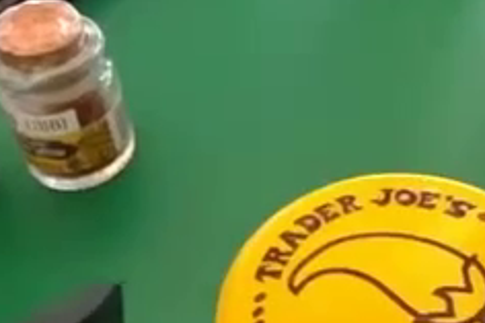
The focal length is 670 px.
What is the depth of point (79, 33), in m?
0.214
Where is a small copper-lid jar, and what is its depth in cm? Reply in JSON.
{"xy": [60, 91], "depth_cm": 21.5}
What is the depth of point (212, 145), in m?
0.257
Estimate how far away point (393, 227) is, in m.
0.092
